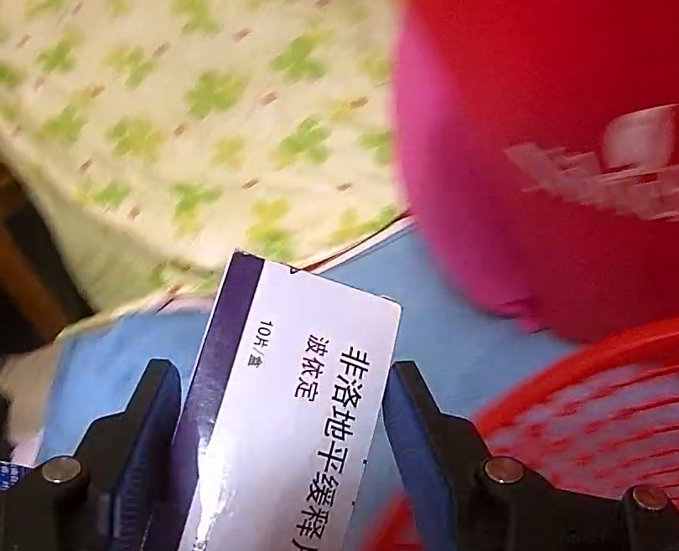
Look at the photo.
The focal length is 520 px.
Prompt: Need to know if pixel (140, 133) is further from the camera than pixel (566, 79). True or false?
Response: True.

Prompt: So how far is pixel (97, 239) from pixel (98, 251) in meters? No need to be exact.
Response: Approximately 0.03 m.

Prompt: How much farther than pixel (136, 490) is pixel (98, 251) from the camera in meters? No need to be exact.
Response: Approximately 1.05 m.

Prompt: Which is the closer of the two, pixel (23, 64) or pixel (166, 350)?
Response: Pixel (166, 350).

